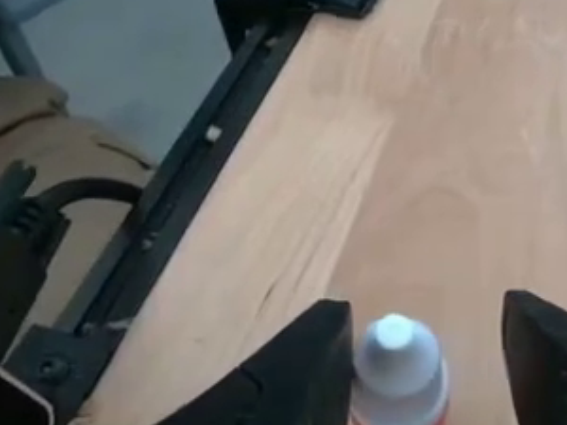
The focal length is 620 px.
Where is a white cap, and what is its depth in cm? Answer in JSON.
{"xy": [397, 356], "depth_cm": 9.4}
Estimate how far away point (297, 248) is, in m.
0.163
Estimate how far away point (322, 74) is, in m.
0.207
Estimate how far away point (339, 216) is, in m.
0.169
